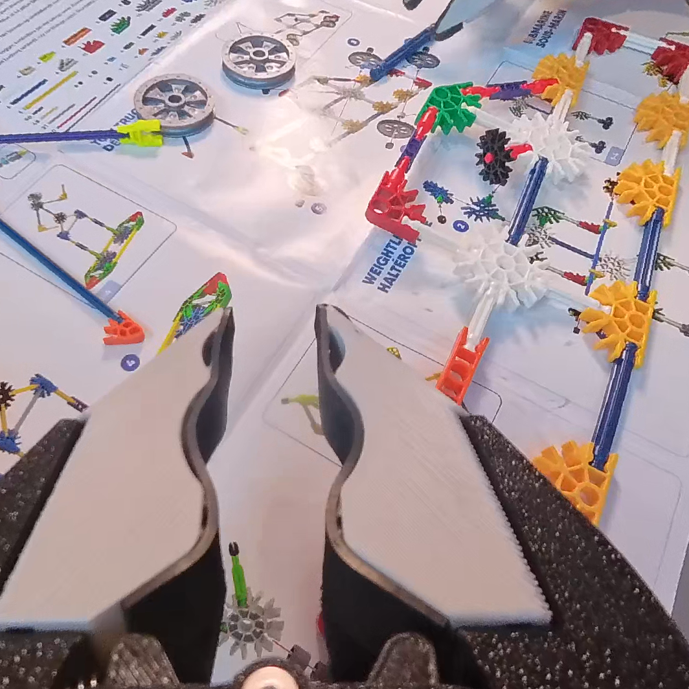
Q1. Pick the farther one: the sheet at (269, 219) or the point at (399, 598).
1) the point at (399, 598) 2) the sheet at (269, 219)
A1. 2

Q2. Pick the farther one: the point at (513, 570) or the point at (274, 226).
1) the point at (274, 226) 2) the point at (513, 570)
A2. 1

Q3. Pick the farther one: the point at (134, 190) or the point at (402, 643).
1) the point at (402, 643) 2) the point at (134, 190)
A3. 2

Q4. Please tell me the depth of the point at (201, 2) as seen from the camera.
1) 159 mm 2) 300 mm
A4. 2

